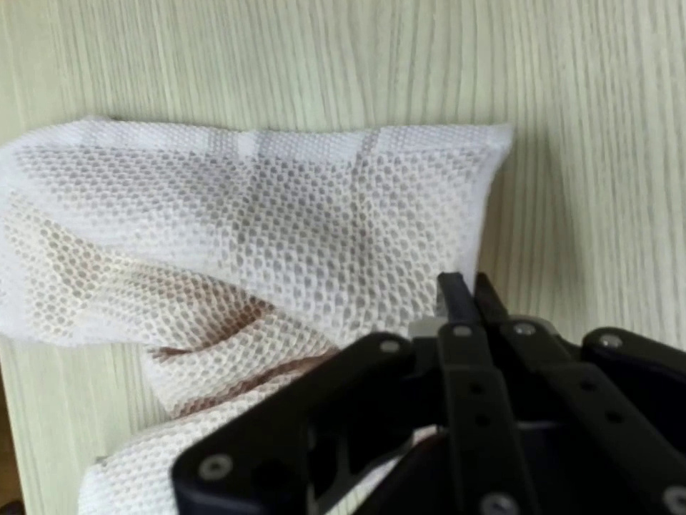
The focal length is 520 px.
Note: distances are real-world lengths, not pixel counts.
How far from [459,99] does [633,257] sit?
97 mm

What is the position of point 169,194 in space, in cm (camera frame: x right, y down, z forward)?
(-7.8, -2.8, 23.9)

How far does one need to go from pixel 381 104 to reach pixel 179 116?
0.110 metres

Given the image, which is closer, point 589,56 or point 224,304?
point 589,56

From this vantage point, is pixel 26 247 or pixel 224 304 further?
pixel 26 247

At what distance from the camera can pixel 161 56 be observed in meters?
0.277

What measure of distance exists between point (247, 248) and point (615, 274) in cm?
15.0

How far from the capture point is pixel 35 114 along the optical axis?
31.0 cm

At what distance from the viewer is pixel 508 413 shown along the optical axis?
0.090 meters

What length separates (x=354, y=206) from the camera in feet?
0.717

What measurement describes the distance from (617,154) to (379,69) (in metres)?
0.107

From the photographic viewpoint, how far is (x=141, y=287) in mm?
248

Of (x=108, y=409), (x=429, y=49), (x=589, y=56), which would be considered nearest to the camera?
(x=589, y=56)

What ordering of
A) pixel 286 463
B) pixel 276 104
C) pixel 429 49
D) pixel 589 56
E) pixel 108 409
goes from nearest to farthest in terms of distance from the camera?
pixel 286 463 → pixel 589 56 → pixel 429 49 → pixel 276 104 → pixel 108 409

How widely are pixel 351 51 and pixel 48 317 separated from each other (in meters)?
0.199

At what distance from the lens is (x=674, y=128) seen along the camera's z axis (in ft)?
0.637

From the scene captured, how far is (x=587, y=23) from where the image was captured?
0.202 m

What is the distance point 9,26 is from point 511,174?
0.967ft

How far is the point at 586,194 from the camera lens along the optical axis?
208 mm

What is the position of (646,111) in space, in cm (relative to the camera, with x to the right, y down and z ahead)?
(11.7, -5.7, 19.7)

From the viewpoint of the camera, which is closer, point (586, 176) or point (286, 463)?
point (286, 463)

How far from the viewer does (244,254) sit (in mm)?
216

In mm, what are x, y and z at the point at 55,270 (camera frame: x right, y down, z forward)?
(-142, 6, 266)
